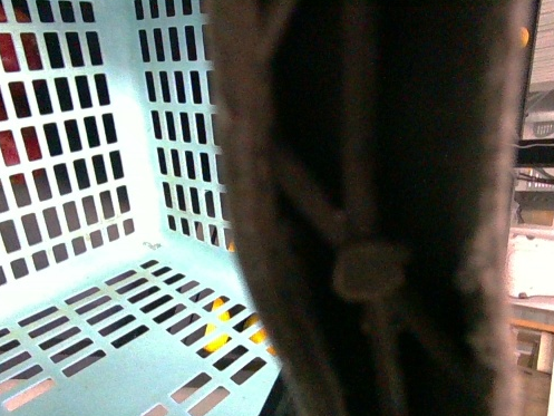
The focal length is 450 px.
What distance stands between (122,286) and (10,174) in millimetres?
98

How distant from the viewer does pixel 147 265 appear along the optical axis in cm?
32.9

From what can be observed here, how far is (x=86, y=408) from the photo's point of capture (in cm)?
21.3

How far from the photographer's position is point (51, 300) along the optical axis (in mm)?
294

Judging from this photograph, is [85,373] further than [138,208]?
No

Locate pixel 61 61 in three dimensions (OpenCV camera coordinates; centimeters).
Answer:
(-12.9, -8.8, 27.4)

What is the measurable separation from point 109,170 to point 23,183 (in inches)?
2.13

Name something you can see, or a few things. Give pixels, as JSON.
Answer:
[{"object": "brownish-mauve swing handle", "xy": [375, 226]}]

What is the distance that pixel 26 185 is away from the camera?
0.277m

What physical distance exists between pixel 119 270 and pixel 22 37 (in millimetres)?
158

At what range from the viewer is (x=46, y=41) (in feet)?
0.870

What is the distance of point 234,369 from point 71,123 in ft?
0.601

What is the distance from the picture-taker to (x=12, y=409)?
214 mm

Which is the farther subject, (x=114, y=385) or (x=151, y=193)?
(x=151, y=193)

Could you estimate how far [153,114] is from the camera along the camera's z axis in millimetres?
306

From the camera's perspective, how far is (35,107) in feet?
0.882

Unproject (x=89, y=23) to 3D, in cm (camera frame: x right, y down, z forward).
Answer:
(-11.5, -11.3, 28.0)
